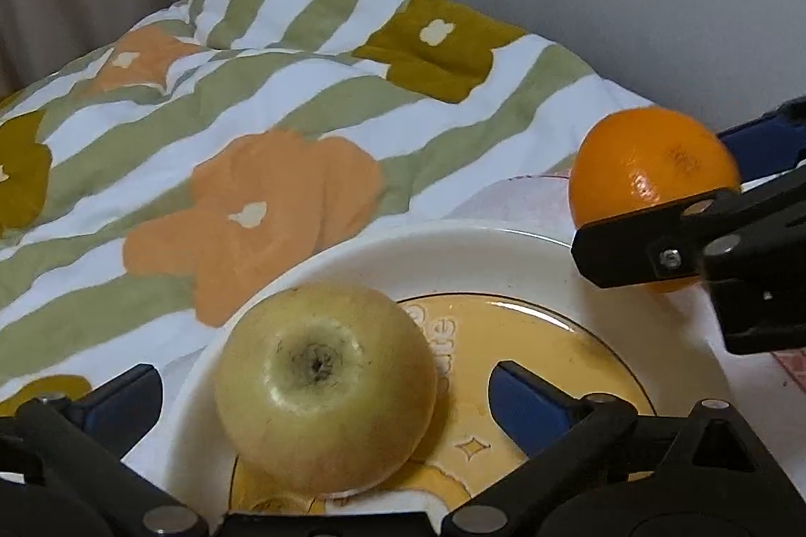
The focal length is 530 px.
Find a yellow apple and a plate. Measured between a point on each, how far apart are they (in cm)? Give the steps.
Yellow apple: pixel (327, 382), depth ~ 14.7 cm
Plate: pixel (487, 293), depth ~ 21.1 cm
Difference in the image plane ~ 7.0 cm
Depth difference = 21.1 - 14.7 = 6.4 cm
Total distance = sqrt(difference in the image plane**2 + depth difference**2) = sqrt(7.0**2 + 6.4**2) = 9.5 cm
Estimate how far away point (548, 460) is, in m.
0.075
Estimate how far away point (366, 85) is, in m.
0.625
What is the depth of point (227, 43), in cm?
87.2
